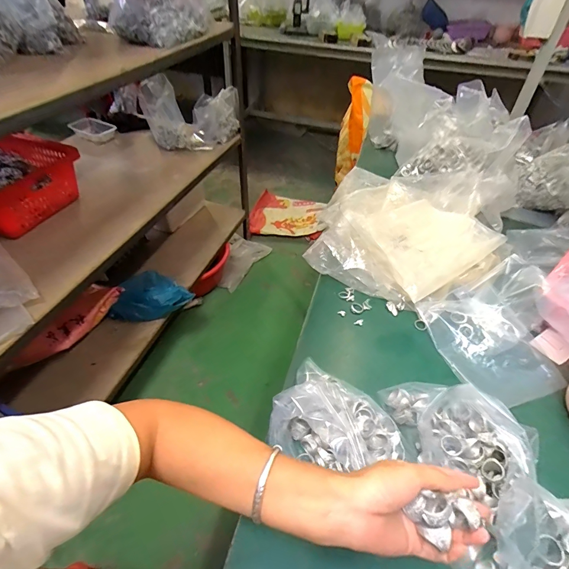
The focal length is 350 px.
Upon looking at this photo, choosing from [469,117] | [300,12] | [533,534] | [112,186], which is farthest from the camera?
[300,12]

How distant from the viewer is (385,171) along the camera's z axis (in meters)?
1.098

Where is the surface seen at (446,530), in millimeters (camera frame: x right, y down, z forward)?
(136, 206, 294)

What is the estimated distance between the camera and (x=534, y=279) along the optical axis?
634 millimetres

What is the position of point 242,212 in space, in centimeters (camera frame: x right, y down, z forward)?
(-19.3, -33.3, 162.5)

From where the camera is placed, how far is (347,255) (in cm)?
65.3

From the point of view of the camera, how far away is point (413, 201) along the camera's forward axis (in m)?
0.858

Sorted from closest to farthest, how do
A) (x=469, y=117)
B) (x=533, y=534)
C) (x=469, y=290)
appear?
1. (x=533, y=534)
2. (x=469, y=290)
3. (x=469, y=117)

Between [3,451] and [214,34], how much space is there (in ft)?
3.745

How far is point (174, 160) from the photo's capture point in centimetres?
122.9

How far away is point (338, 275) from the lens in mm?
652

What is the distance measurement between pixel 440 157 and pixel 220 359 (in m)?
0.995

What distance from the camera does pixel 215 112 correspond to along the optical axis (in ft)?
4.161

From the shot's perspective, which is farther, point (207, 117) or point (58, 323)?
point (207, 117)

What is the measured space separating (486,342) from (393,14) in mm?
2251

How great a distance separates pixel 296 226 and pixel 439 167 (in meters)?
1.054

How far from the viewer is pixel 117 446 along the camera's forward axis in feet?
0.911

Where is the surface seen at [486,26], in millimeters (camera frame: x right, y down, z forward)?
(1199, -1533, 2082)

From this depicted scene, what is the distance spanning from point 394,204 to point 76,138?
1130 mm

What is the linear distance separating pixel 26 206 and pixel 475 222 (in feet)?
3.591

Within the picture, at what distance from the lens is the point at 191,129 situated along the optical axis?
4.457ft

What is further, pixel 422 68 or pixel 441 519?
pixel 422 68

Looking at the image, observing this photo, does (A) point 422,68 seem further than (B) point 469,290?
Yes
